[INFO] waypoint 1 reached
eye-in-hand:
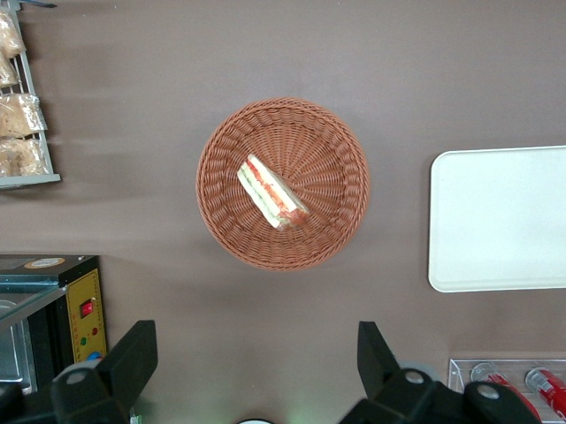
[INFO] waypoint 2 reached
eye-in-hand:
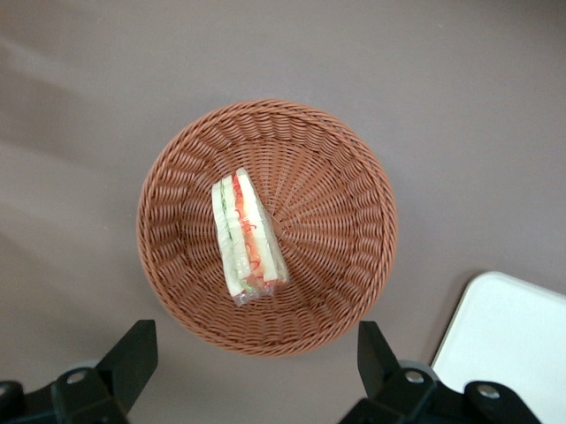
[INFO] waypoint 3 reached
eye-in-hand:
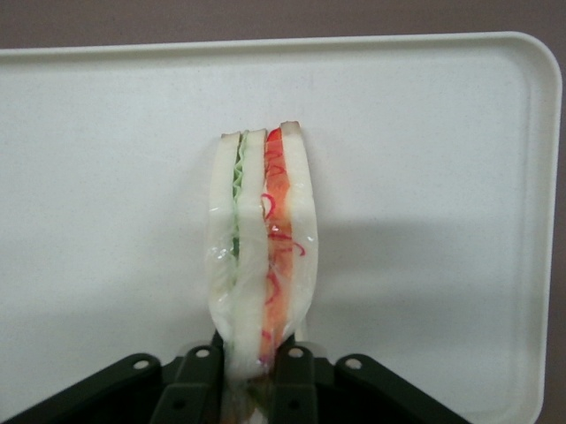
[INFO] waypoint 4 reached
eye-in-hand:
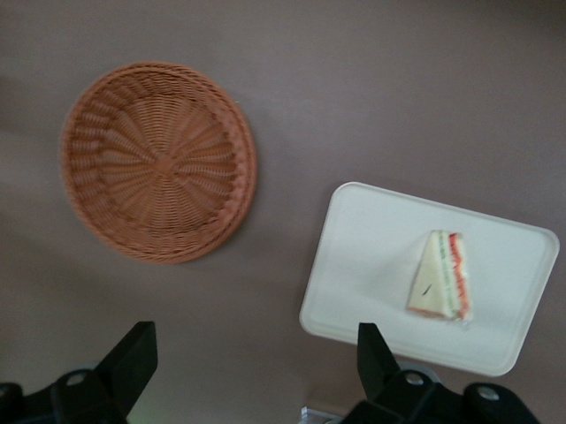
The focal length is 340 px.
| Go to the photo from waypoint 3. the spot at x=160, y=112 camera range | 20.3 centimetres |
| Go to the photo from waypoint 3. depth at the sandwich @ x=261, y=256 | 13.4 centimetres |
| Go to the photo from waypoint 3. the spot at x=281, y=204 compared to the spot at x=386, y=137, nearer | The spot at x=281, y=204 |
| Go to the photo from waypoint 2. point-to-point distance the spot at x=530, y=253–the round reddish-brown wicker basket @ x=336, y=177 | 27.1 centimetres |
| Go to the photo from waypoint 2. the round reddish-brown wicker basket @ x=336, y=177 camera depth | 41.9 centimetres |
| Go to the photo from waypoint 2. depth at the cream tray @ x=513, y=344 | 45.1 centimetres |
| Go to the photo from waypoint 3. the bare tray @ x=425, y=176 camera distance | 21.3 centimetres |
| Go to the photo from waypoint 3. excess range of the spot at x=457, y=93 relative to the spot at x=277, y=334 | 8.6 centimetres |
